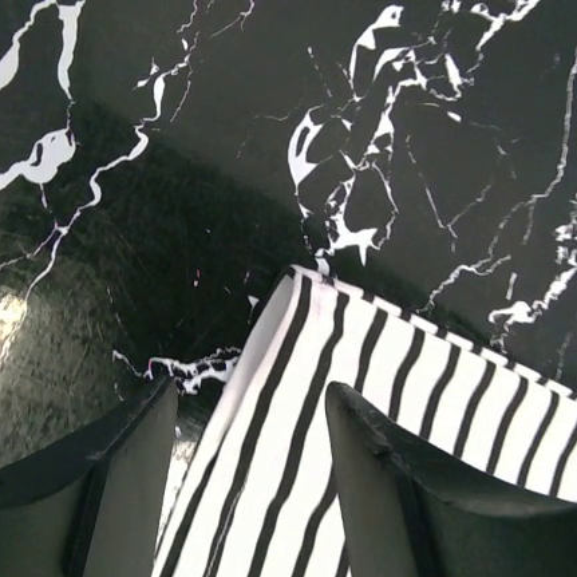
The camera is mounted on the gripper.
[INFO] jaw tip to the striped cloth located at (251, 568) distance: 96 millimeters
